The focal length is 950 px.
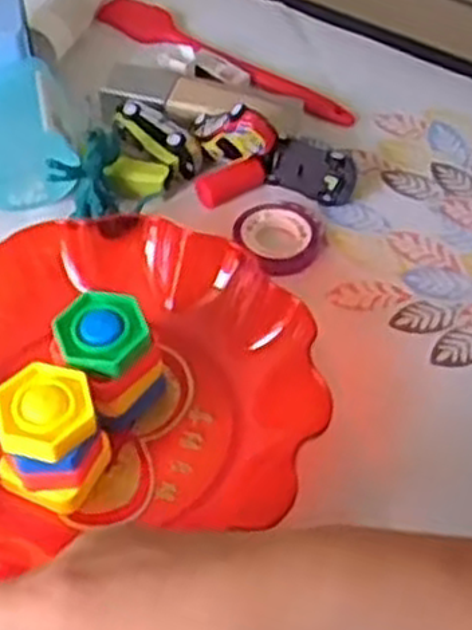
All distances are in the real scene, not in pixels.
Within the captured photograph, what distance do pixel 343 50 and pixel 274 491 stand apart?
38.8cm

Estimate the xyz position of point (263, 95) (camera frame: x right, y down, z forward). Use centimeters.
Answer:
(1.7, -13.5, 58.7)

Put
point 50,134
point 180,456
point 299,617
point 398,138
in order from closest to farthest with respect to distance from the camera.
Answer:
point 299,617, point 180,456, point 50,134, point 398,138

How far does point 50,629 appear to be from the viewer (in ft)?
0.95

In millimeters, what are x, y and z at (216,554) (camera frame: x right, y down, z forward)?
(-6, 75, 296)

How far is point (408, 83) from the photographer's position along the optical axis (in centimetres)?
68.0

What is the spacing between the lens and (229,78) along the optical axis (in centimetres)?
61.6

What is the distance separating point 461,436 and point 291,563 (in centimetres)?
20.2

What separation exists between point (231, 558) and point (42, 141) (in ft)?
1.04

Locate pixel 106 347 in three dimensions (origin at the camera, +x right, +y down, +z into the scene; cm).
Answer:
(-5.9, 1.5, 43.3)

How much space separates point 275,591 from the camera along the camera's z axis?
0.28 meters

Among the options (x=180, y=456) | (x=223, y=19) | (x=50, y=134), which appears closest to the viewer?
(x=180, y=456)

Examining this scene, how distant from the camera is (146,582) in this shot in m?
0.29

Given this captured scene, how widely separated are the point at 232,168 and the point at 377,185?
0.09 meters

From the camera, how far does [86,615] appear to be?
0.935 ft

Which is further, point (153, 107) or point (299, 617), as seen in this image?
point (153, 107)

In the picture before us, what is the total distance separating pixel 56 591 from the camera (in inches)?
11.32

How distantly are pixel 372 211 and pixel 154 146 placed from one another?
13.4cm

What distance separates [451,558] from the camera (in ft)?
1.00

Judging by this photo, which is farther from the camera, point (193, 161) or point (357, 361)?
point (193, 161)

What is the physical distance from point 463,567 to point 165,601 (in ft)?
0.31

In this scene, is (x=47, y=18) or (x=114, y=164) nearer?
(x=114, y=164)

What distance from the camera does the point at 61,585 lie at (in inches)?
11.36
